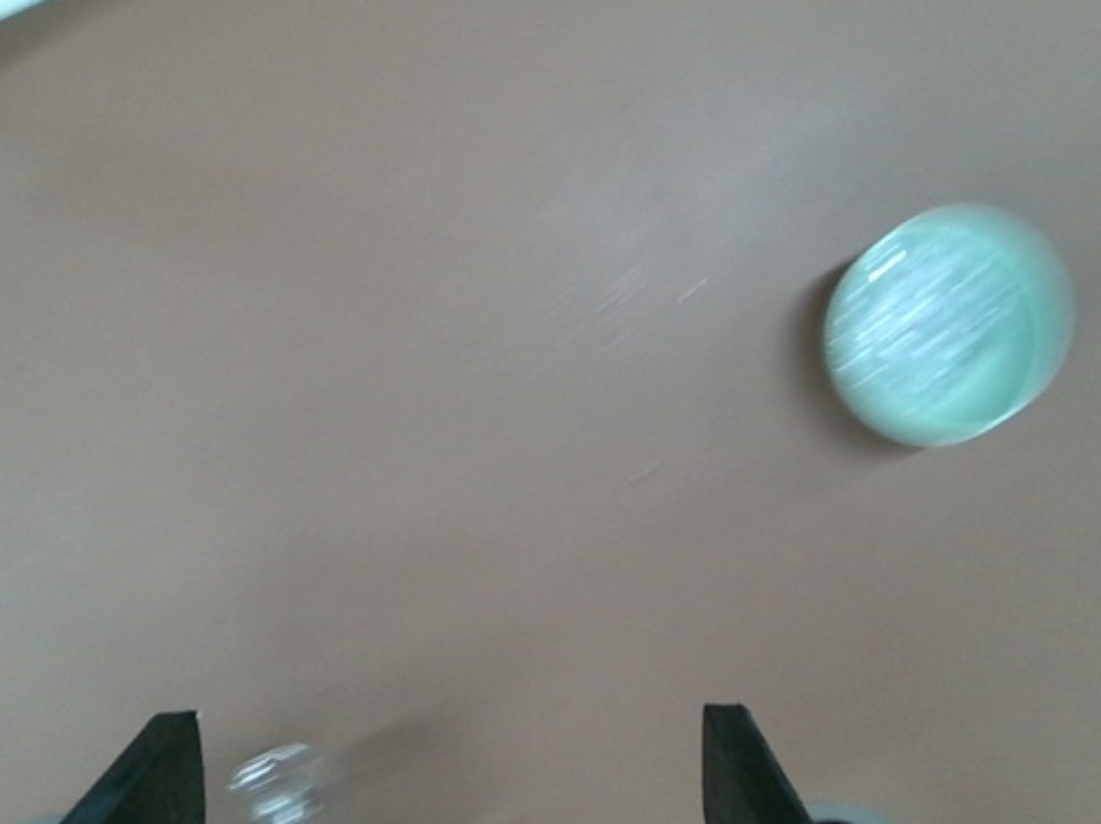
Is the green bowl small enough across to fit a 10 inches opening?
Yep

Depth to the green bowl, please.
21.2 inches

